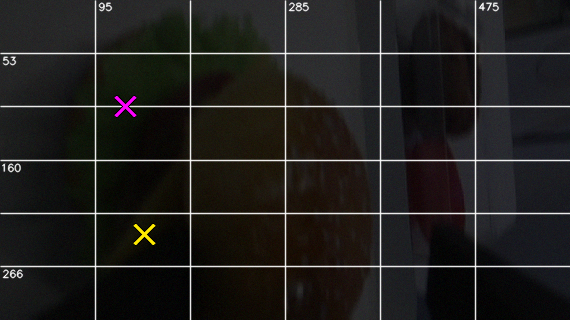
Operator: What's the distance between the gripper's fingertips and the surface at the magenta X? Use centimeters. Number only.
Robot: 7.3
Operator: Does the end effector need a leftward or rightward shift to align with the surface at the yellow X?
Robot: left
